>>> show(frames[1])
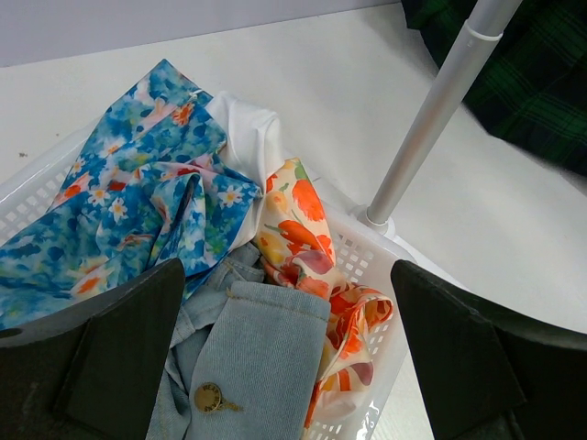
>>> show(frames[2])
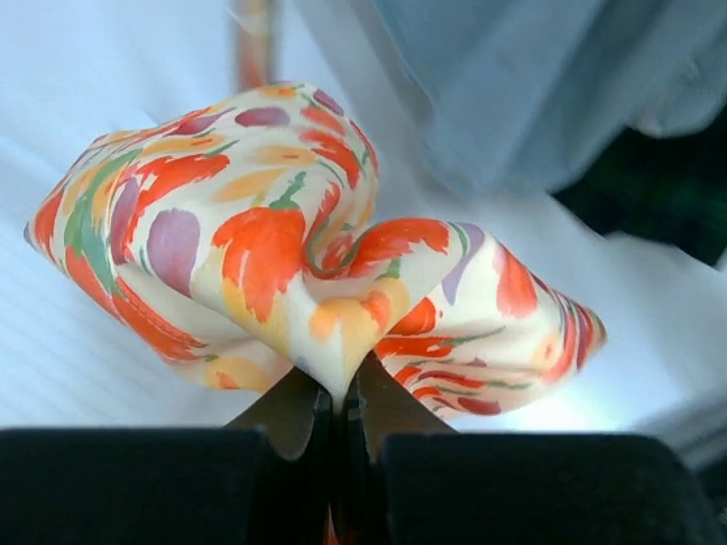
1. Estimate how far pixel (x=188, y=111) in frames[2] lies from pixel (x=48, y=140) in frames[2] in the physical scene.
13.3 centimetres.
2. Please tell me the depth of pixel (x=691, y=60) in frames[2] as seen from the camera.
28.8 centimetres.
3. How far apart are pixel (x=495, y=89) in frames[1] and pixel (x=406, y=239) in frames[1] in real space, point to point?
28.7 centimetres.
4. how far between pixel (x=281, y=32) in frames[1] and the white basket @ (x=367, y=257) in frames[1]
47.8 centimetres.
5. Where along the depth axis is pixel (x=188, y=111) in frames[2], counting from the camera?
51.3 centimetres.
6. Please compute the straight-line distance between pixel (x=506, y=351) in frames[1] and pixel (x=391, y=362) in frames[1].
20.2 centimetres.
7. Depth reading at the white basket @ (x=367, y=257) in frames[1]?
31.2 centimetres.
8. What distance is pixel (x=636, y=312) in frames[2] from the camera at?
50.1 centimetres.
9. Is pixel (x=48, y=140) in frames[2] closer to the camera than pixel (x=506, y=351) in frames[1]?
Nope.
